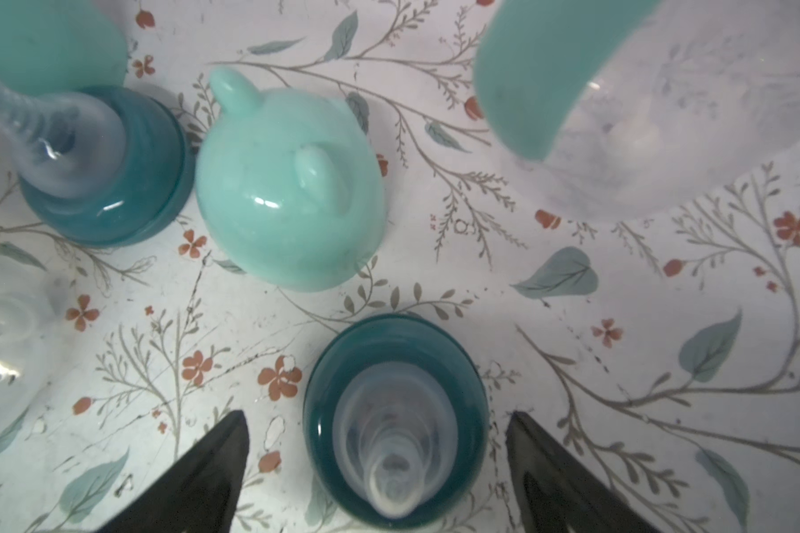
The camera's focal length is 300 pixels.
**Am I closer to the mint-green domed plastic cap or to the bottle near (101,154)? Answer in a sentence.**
The mint-green domed plastic cap sits closer.

